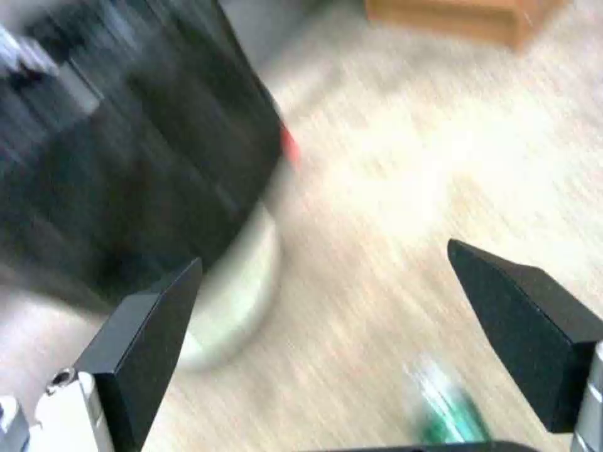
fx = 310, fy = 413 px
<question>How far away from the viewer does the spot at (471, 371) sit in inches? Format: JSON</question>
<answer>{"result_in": 12.7}</answer>
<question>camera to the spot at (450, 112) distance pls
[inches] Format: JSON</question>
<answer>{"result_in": 22.1}</answer>
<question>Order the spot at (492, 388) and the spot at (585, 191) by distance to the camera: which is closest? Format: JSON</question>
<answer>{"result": "spot at (492, 388)"}</answer>
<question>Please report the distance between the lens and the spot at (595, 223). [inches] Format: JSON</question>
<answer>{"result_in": 14.7}</answer>
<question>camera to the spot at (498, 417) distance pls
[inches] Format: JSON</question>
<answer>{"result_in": 11.6}</answer>
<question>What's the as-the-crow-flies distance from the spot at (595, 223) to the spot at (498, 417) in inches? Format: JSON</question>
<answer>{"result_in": 9.1}</answer>
